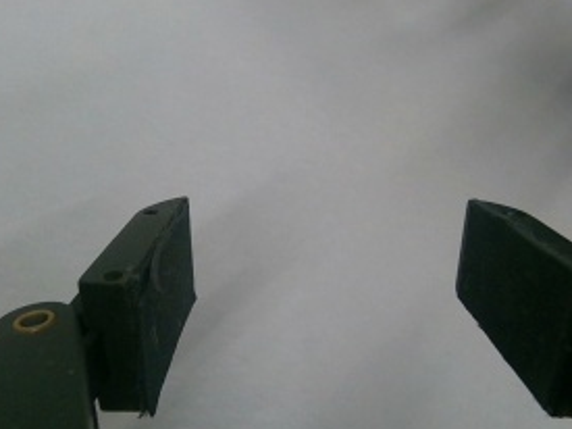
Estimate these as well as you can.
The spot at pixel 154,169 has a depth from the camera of 161 mm.
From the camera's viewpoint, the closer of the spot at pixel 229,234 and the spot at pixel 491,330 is the spot at pixel 491,330.
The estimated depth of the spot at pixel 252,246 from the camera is 161 mm.
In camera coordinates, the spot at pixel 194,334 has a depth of 139 mm.
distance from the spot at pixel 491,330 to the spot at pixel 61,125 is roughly 146 mm
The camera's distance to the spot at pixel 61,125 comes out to 155 mm.
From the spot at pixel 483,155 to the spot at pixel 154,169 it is 167 mm.
